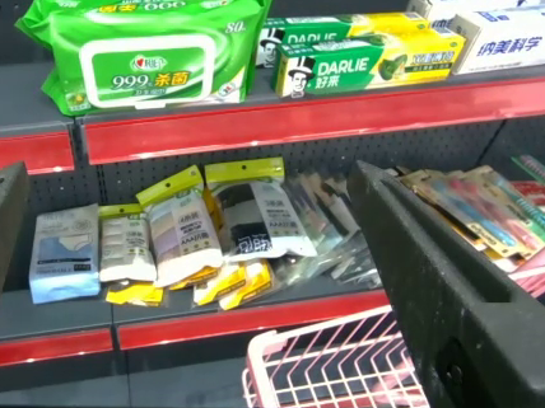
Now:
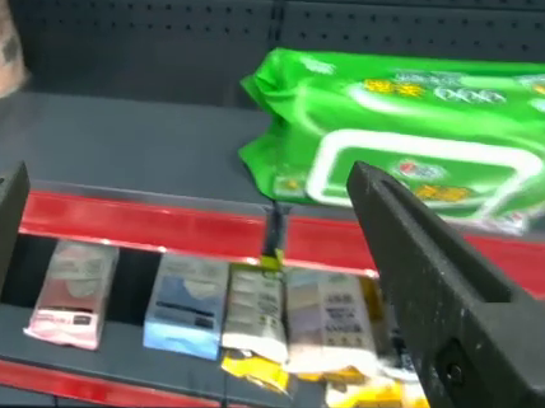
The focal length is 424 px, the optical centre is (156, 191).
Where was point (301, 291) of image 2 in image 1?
[160, 222]
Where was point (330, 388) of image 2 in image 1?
[195, 289]
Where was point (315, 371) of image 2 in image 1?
[180, 280]
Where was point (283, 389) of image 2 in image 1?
[160, 302]
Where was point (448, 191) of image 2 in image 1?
[177, 76]
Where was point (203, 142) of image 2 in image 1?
[16, 90]
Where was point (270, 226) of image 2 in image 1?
[73, 137]
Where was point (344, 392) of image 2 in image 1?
[205, 288]
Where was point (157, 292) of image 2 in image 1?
[36, 254]
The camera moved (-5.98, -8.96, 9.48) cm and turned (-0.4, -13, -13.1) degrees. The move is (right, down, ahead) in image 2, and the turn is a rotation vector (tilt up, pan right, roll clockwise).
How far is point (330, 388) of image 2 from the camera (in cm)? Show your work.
Same point in image 1: (195, 289)
Lens distortion: small
Corrected for the turn = (195, 289) rotated by (0.4, 13, 13.1) degrees = (270, 308)
Shift in y = 308 − 388 = -80 px
Pixels from centre = 308 − 191 = 117 px
Depth = (focal length × move down − pixels from centre × move ahead) ÷ shift = (424 × (-8.96) − 117 × 9.48) ÷ (-80) = (-3799.04 − 1109.16) ÷ (-80) = -4908.2 ÷ (-80) = 61.4 cm
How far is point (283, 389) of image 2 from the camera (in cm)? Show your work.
Same point in image 1: (160, 302)
Lens distortion: small
Corrected for the turn = (160, 302) rotated by (0.4, 13, 13.1) degrees = (231, 310)
Shift in y = 310 − 389 = -79 px
Pixels from centre = 310 − 191 = 119 px
Depth = (focal length × move down − pixels from centre × move ahead) ÷ shift = (424 × (-8.96) − 119 × 9.48) ÷ (-79) = (-3799.04 − 1128.12) ÷ (-79) = -4927.16 ÷ (-79) = 62.4 cm
